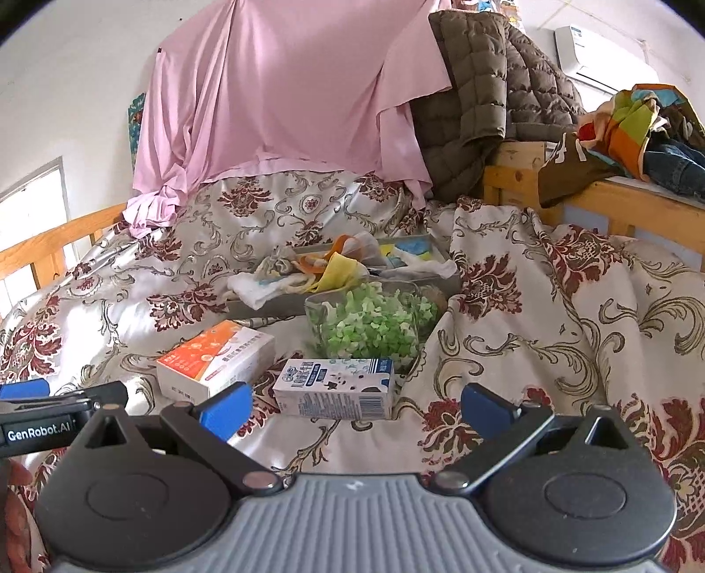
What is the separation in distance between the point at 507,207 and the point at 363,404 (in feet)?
1.746

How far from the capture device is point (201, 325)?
0.461 metres

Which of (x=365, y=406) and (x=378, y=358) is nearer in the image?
(x=365, y=406)

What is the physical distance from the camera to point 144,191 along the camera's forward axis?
107.0 centimetres

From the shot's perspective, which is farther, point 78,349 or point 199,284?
point 199,284

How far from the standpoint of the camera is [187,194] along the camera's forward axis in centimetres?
99.1

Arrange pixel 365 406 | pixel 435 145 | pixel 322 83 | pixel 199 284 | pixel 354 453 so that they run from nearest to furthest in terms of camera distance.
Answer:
1. pixel 354 453
2. pixel 365 406
3. pixel 199 284
4. pixel 435 145
5. pixel 322 83

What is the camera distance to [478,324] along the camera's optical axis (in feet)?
1.327

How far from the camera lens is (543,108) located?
2.294ft

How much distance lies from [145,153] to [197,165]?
11.62 inches

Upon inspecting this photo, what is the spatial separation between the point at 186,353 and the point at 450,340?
296 mm

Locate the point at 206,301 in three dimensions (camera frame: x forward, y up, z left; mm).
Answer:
(536, 8, 266)

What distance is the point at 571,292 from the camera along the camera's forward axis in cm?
32.3

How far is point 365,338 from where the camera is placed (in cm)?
35.2

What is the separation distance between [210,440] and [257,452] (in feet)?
0.740

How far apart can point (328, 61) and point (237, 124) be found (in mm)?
430

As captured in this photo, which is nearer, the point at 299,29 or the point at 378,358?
the point at 378,358

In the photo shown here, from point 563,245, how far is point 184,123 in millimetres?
1343

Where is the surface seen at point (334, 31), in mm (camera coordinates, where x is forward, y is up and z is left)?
(955, 1088, 91)

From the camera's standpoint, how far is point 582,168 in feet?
1.421

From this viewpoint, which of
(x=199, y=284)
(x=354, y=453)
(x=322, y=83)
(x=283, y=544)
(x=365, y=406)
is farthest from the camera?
(x=322, y=83)

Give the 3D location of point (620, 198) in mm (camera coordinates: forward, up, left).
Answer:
(366, 169, -411)

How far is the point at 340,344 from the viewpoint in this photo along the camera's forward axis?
346 millimetres
